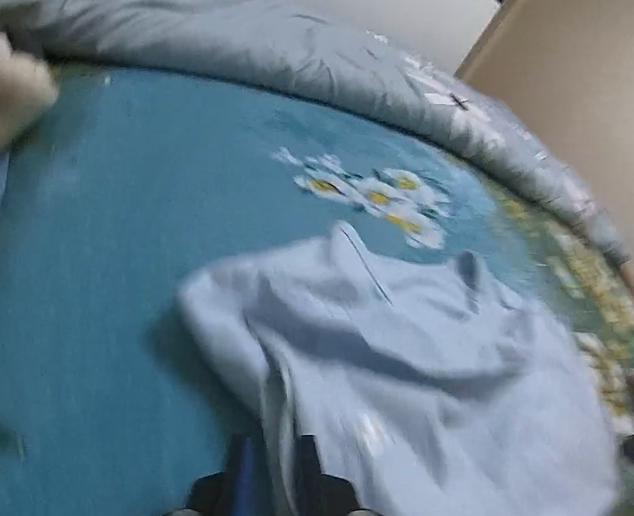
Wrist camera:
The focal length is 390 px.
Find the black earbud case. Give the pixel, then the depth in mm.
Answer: not visible
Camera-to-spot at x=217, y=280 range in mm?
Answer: 180 mm
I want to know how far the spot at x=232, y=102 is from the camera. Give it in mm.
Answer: 411 mm
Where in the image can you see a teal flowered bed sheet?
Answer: x=86, y=279
